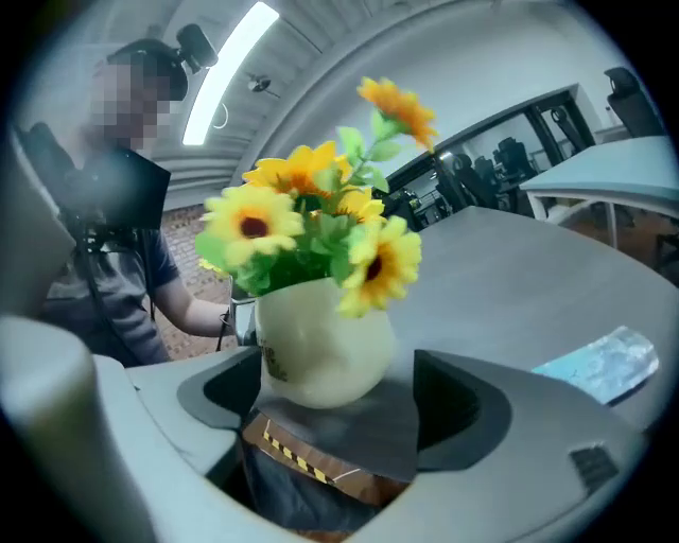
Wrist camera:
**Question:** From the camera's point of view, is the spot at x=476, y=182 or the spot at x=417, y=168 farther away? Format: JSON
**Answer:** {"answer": "spot at x=417, y=168"}

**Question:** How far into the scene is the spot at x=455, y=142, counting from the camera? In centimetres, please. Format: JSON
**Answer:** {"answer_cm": 128.7}

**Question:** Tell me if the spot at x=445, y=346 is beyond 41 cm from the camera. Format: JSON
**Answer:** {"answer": false}

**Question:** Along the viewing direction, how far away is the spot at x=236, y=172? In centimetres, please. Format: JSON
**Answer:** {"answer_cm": 157.1}

